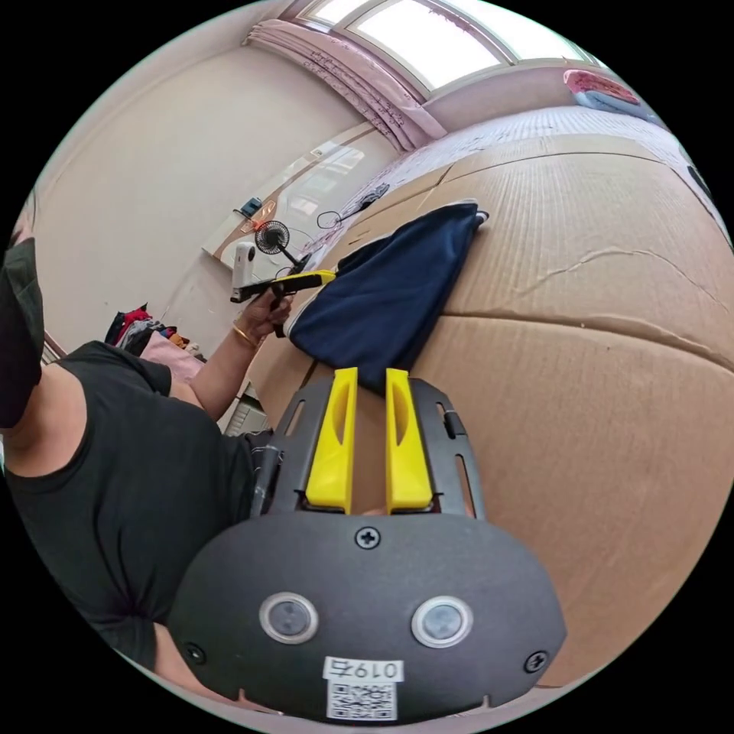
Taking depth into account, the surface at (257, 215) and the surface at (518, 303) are 2196 millimeters apart.
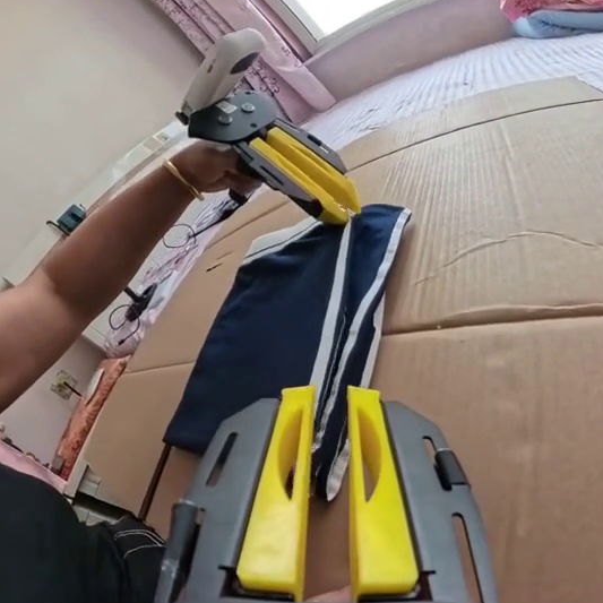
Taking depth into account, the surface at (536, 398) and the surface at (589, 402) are 47 millimeters apart.
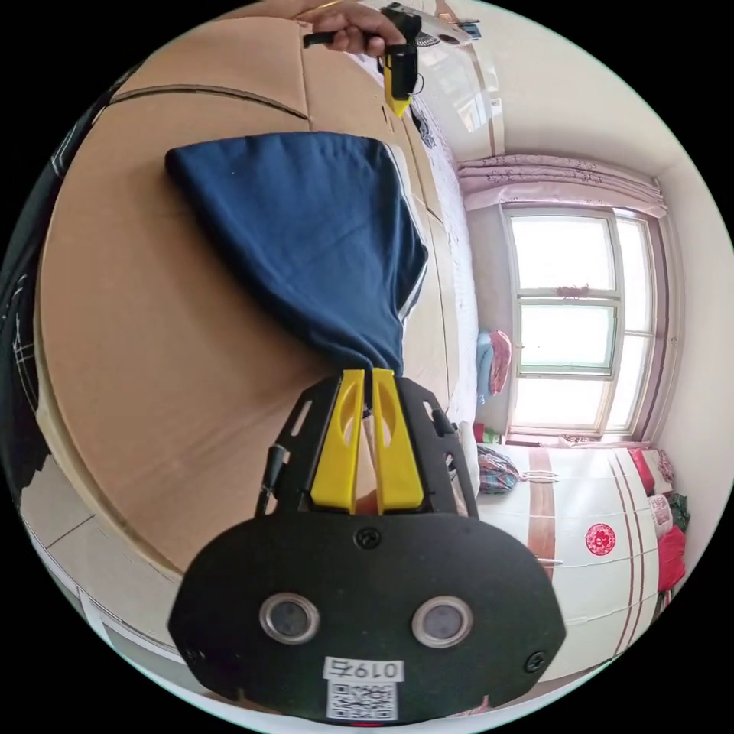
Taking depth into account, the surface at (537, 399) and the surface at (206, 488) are 4307 millimeters apart.
